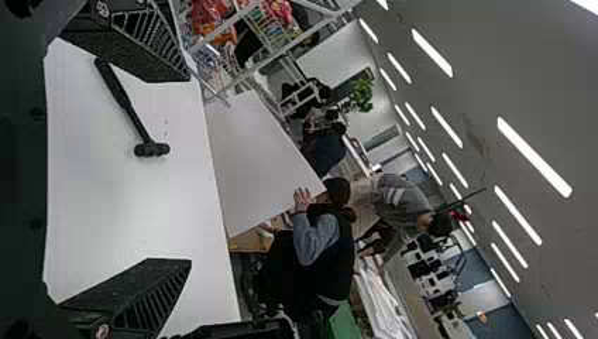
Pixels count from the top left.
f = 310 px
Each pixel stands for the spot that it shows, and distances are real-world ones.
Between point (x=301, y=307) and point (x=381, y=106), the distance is 757 centimetres.
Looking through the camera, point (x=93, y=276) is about 35 centimetres away.
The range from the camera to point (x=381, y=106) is 851 centimetres.
